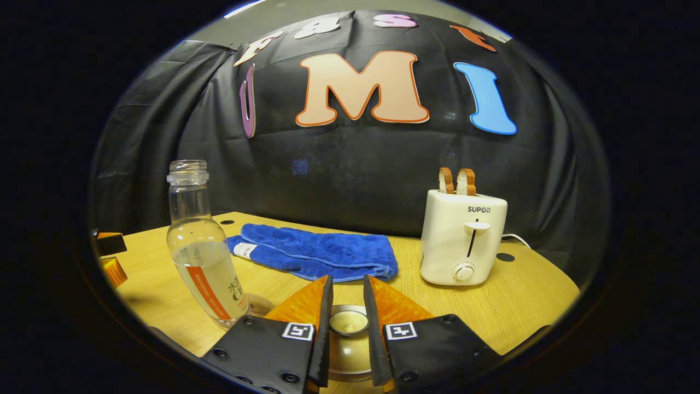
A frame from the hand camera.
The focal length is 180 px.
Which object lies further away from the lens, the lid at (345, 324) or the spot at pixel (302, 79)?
the spot at pixel (302, 79)
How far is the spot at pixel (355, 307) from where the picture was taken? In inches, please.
about 4.0 inches
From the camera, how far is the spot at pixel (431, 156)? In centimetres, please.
about 39.6 centimetres
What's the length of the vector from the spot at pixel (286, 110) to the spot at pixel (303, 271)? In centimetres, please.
about 50.9 centimetres
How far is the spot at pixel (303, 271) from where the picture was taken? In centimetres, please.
about 27.1 centimetres
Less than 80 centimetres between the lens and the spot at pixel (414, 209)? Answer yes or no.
yes
